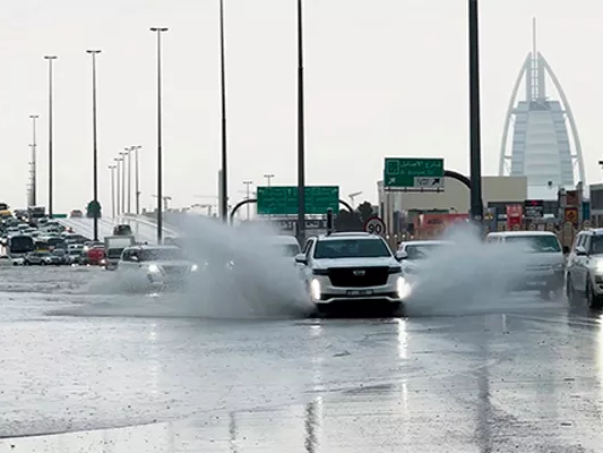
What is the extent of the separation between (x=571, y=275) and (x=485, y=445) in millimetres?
23859

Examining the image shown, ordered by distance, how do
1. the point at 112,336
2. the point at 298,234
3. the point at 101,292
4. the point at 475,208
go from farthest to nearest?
the point at 298,234
the point at 101,292
the point at 475,208
the point at 112,336

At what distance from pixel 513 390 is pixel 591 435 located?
12.2ft

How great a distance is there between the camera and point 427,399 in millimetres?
16266

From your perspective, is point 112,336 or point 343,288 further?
point 343,288

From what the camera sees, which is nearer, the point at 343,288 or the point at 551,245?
the point at 343,288

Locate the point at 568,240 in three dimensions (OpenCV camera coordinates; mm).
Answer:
(10346, 548, 64243)

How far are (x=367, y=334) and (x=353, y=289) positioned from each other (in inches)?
262

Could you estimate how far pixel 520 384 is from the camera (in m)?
17.5

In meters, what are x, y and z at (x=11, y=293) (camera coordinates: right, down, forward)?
(-8.60, 2.00, 49.43)

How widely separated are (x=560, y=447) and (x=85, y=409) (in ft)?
17.3

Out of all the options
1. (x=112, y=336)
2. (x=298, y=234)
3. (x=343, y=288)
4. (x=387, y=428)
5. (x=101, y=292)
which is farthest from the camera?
(x=298, y=234)

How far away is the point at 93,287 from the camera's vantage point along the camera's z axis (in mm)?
55096

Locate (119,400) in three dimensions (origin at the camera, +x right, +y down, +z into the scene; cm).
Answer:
(-183, 174, 1670)

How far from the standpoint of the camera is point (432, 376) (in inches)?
737

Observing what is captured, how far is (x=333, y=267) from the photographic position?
3359 centimetres

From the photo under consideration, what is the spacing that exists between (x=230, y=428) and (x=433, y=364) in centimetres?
666

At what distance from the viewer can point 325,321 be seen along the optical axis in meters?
31.8

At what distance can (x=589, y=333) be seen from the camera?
25.6 m

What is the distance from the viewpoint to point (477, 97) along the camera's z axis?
125 feet

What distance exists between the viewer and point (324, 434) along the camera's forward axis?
1365 centimetres

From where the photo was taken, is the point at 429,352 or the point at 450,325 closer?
the point at 429,352

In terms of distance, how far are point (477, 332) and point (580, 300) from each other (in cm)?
983
